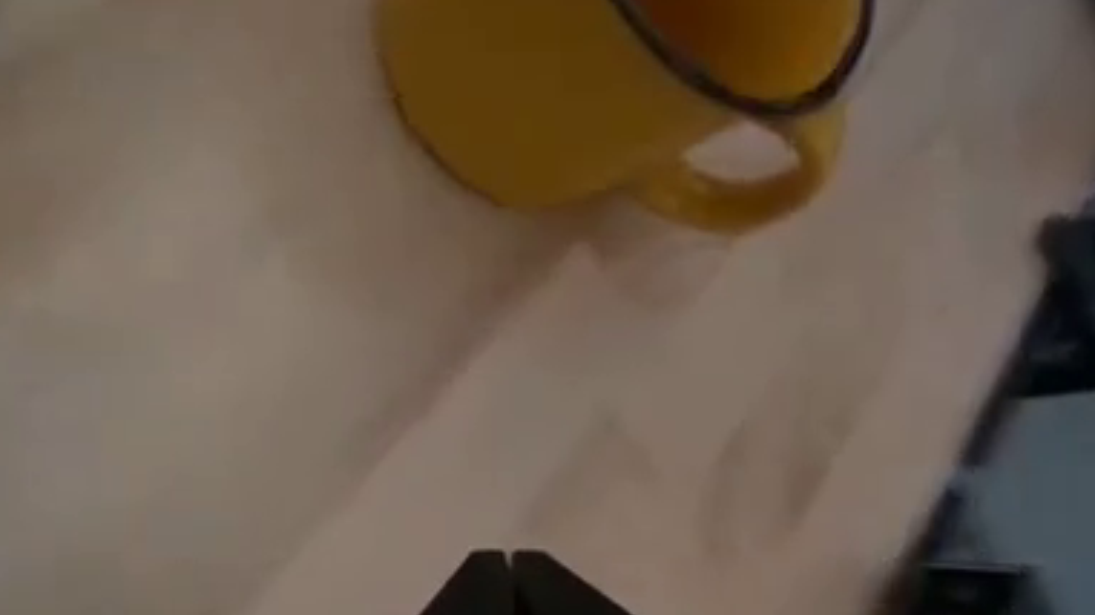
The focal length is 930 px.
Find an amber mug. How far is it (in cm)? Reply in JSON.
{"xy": [622, 44], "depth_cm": 22.8}
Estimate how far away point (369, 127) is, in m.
0.291
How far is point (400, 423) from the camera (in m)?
0.286
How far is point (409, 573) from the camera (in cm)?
28.3
